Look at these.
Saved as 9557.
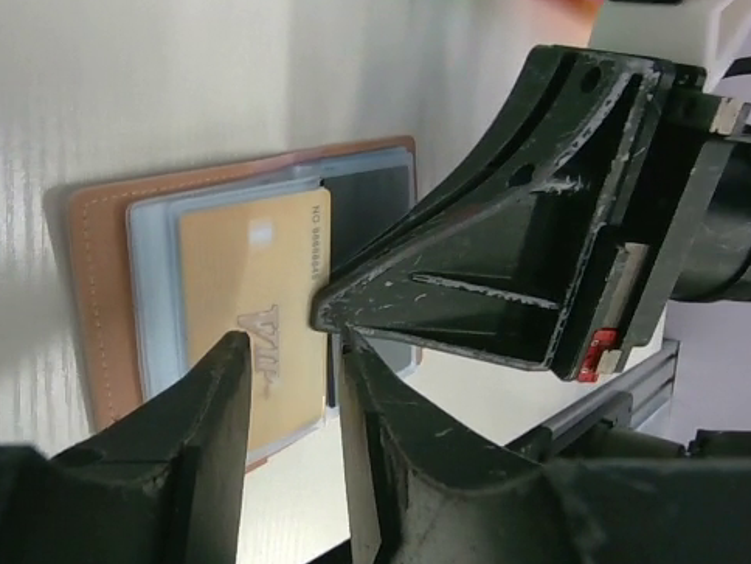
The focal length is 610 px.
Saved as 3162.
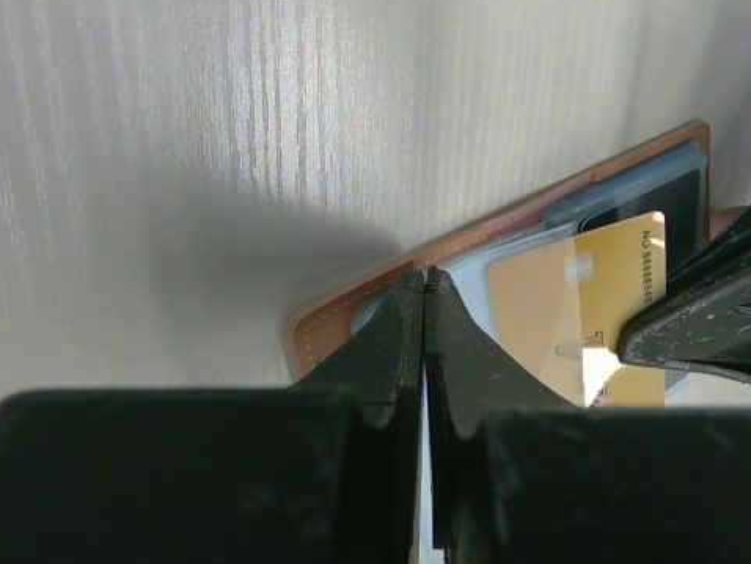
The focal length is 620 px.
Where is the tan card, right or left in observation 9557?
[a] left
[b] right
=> a
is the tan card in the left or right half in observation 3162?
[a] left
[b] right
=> b
